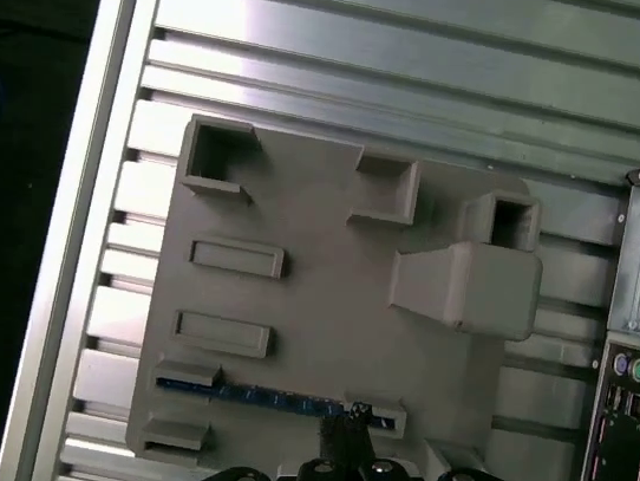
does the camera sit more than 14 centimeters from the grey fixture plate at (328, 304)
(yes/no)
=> yes
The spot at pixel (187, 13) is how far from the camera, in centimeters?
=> roughly 29.7 centimeters
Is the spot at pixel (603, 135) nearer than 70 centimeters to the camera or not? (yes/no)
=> yes
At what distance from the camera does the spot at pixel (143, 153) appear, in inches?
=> roughly 11.5 inches
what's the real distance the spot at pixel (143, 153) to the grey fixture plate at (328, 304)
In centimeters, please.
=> roughly 14.9 centimeters
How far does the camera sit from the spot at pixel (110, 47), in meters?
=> roughly 0.293 meters
